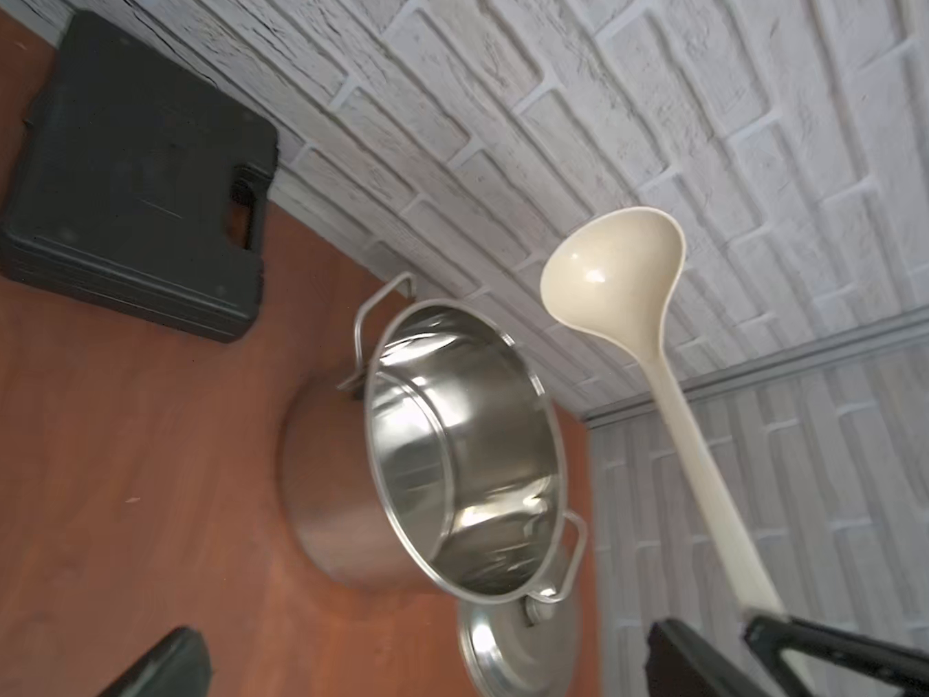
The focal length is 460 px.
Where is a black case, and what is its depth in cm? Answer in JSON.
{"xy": [144, 152], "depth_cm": 39.0}
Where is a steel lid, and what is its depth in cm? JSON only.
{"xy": [520, 636], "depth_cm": 61.4}
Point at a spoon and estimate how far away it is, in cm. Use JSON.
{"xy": [616, 264], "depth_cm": 40.6}
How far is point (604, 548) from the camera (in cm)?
82.8
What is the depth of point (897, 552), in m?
0.576
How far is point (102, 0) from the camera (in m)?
0.426
